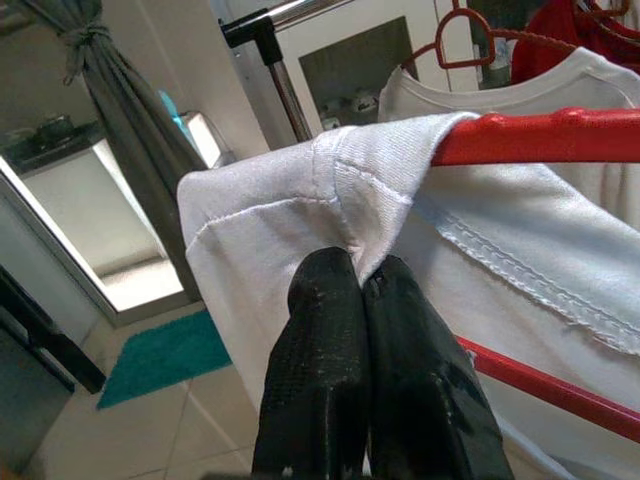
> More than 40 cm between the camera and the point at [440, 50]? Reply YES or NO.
YES
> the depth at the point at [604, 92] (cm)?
38.7
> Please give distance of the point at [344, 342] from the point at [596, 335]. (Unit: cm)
7.2
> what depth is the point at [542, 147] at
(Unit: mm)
74
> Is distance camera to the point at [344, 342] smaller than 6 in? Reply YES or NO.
YES
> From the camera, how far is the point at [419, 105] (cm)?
53.6
